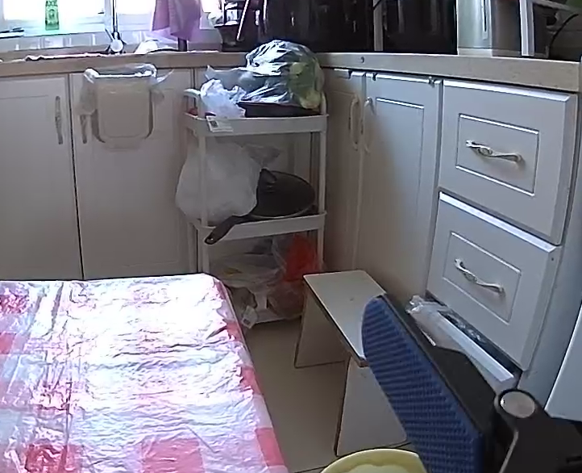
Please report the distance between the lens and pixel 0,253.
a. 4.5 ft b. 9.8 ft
a. 4.5 ft
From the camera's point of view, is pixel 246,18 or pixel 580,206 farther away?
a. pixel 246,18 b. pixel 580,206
a. pixel 246,18
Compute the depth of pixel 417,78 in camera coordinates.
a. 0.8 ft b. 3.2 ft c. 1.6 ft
b. 3.2 ft
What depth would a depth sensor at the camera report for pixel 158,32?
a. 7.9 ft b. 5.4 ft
b. 5.4 ft
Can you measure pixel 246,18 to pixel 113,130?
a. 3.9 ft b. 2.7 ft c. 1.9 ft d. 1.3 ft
c. 1.9 ft
